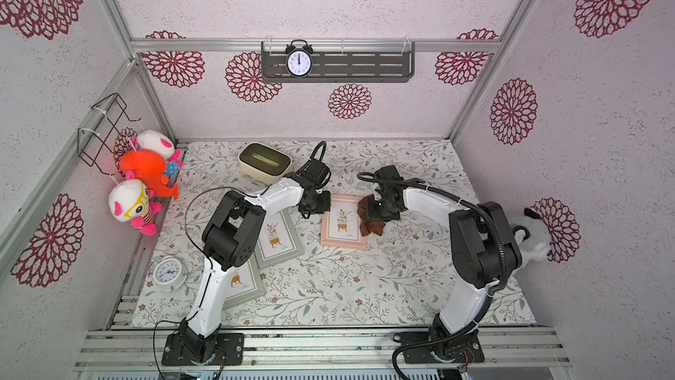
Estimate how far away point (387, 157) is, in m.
1.183
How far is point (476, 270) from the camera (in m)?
0.500
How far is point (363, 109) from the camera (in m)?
1.180
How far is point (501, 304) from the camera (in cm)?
82.8
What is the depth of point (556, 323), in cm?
77.9
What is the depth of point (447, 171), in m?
1.139
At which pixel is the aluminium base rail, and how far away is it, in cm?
(526, 348), 77.1 cm
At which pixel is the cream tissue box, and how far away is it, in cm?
(258, 163), 107.9 cm
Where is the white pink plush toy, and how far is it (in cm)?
(155, 141), 95.8 cm
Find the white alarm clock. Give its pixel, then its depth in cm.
(170, 273), 84.8 cm
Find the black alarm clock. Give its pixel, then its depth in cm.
(299, 53), 90.7 cm
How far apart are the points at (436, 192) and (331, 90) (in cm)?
60.1
